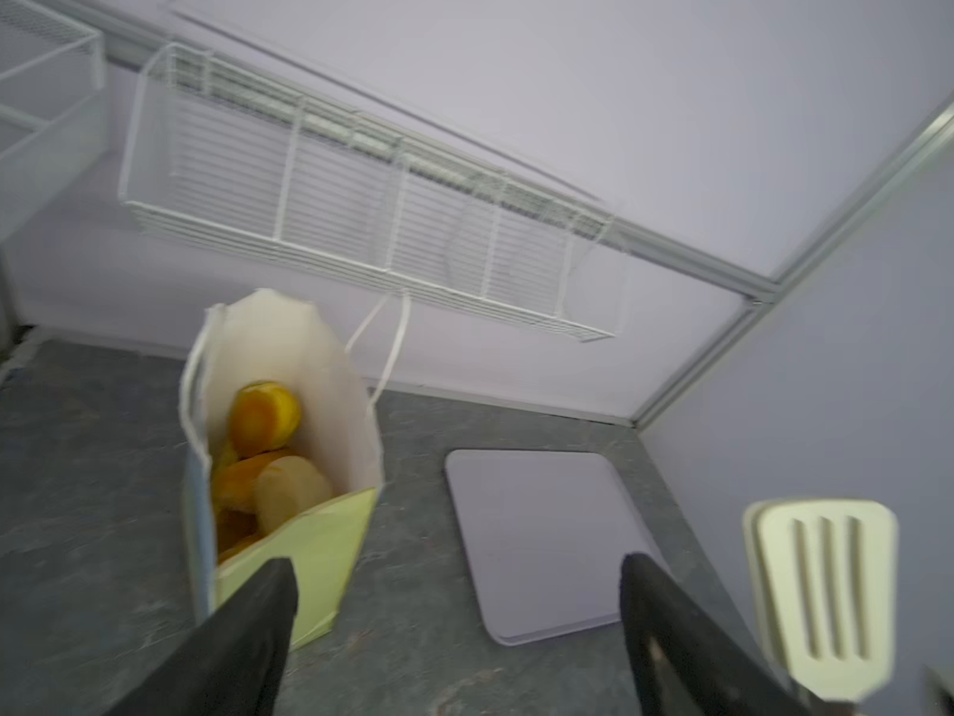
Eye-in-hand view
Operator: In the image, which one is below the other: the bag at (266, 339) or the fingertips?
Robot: the fingertips
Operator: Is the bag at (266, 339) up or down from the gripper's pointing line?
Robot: down
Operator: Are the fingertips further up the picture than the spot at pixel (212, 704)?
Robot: yes
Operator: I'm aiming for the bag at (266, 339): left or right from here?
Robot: left
